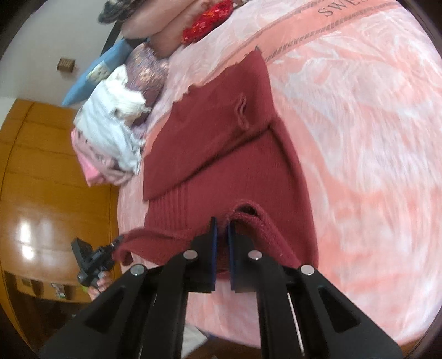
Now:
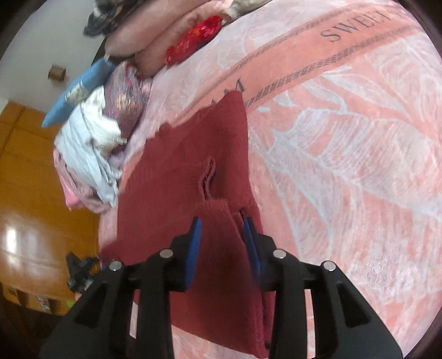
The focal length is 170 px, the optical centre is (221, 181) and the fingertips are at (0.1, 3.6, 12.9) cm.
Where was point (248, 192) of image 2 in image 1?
[274, 111]
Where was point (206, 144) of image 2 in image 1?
[236, 87]
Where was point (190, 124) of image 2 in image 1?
[220, 79]
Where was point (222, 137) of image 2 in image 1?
[250, 80]
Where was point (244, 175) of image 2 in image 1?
[270, 101]
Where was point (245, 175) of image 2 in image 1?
[270, 101]
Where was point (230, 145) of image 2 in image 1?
[258, 82]
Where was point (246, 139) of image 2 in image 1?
[268, 80]
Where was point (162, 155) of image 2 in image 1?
[192, 108]
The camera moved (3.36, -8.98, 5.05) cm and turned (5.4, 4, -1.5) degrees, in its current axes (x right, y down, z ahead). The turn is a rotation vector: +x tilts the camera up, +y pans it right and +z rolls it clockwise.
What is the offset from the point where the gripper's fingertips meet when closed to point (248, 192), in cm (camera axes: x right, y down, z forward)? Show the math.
In image 1: (274, 111)
Lens distortion: too large to triangulate
Depth ≈ 18.1 cm
Right of the camera = (x - centre x) × depth / focal length = (248 - 221) × 18.1 / 170 = 2.9 cm
Down from the camera = (y - centre y) × depth / focal length = (192 - 181) × 18.1 / 170 = 1.2 cm
From the fingertips = (right, down, depth) - fingertips = (2.9, 1.2, 18.1) - (0.1, 3.6, 12.9) = (2.8, -2.4, 5.2) cm
Between the fingers? no
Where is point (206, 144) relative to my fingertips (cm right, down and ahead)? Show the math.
In image 1: (236, 87)
Lens distortion: too large to triangulate
Depth ≈ 24.0 cm
Right of the camera = (x - centre x) × depth / focal length = (206 - 221) × 24.0 / 170 = -2.1 cm
Down from the camera = (y - centre y) × depth / focal length = (144 - 181) × 24.0 / 170 = -5.2 cm
From the fingertips = (right, down, depth) - fingertips = (-2.1, -5.2, 24.0) - (0.1, 3.6, 12.9) = (-2.2, -8.8, 11.1) cm
Between the fingers? no
